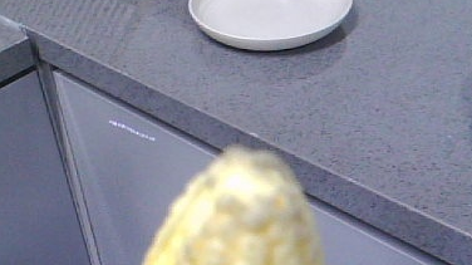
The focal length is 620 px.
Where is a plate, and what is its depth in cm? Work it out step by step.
Position in the image: (262, 6)
Edges: (188, 7), (350, 7)
Span in pixels = 350 − 188 = 162 px
Actual span ≈ 19.8 cm
Distance from the camera = focal length × actual span ÷ span in pixels = 620 × 19.8 ÷ 162 = 75.8 cm
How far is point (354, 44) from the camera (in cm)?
73.6
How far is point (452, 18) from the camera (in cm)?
76.3
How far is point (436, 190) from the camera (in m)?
0.55
